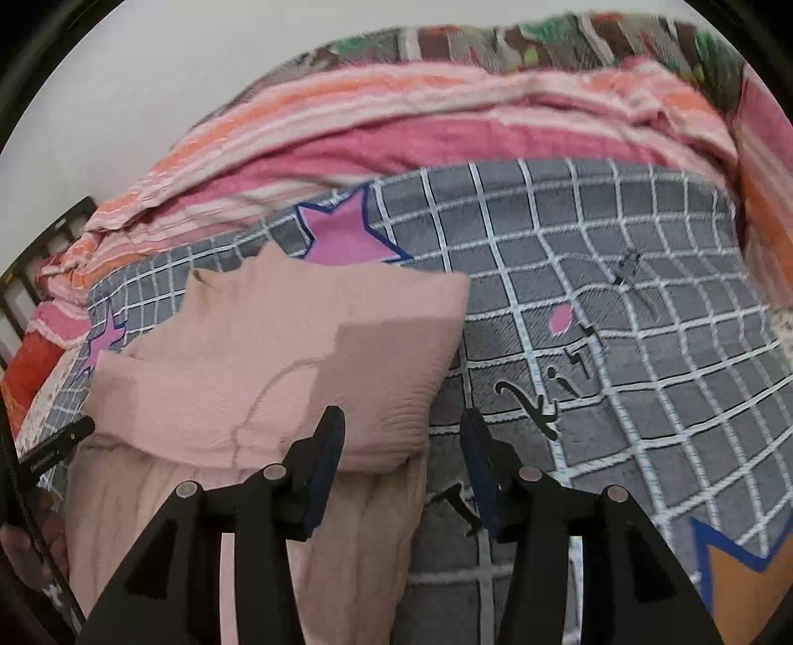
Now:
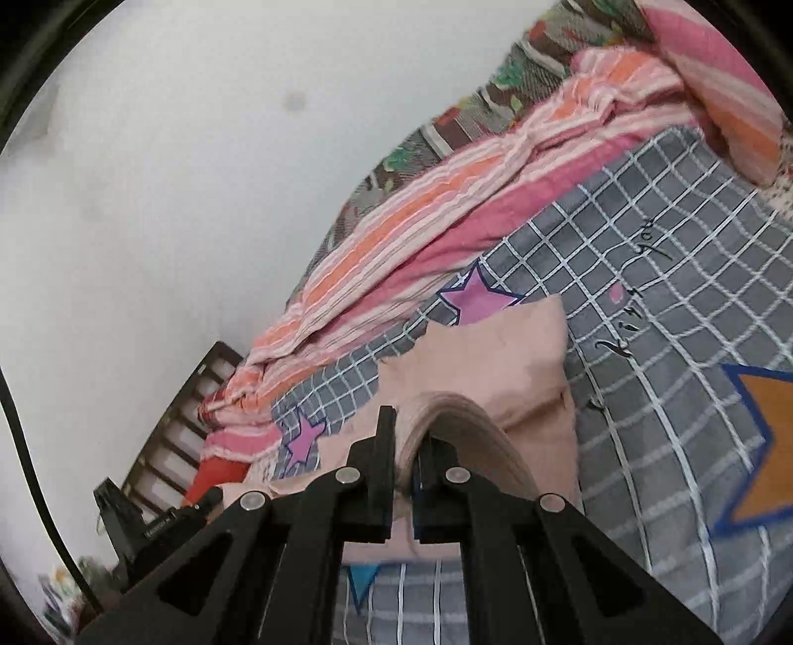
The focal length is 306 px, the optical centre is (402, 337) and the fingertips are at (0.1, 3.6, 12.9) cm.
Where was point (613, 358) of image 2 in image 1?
[523, 428]
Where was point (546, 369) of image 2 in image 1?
[404, 384]
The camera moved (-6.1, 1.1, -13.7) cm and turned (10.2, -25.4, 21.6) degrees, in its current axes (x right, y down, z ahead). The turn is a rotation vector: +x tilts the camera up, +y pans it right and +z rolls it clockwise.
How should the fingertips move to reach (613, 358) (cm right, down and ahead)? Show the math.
Match in image 1: (523, 428)
Lens distortion: too large to triangulate
Estimated depth ≈ 22.8 cm
Right of the camera ≈ 19.1 cm
Down from the camera ≈ 1.9 cm
From the fingertips = (right, down, depth) - fingertips = (19.1, 1.9, 22.8) - (0.1, 3.6, 12.9) = (19.0, -1.7, 9.9) cm
Between the fingers? no
